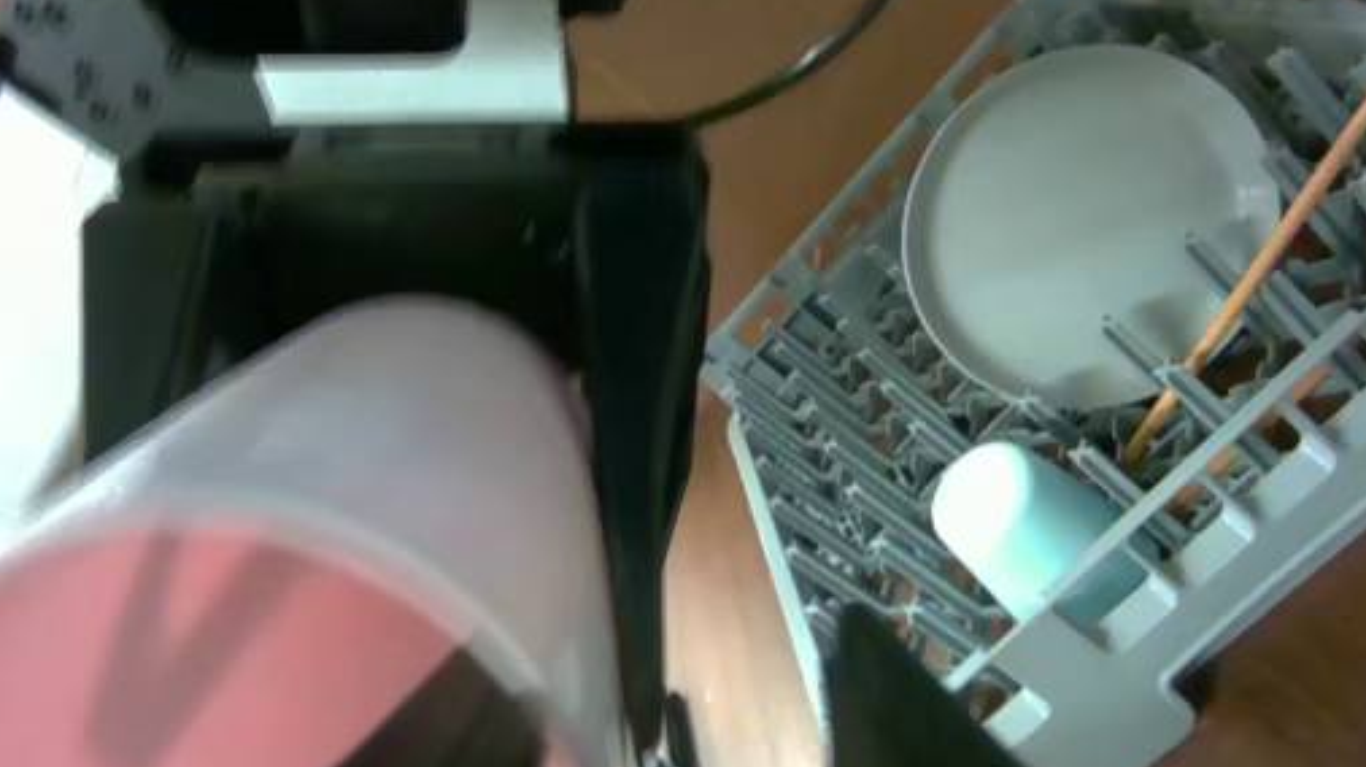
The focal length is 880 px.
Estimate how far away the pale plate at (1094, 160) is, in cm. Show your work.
Physical size ~ 18.8 cm
Edges: (973, 376), (1185, 63)
Size in the image = sqrt((1185 - 973)**2 + (376 - 63)**2) = 378 px
Distance = focal length * physical size / size in the image = 880 * 18.8 / 378 = 43.8 cm
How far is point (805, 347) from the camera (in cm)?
70.3
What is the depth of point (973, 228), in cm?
46.2
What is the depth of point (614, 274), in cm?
14.6
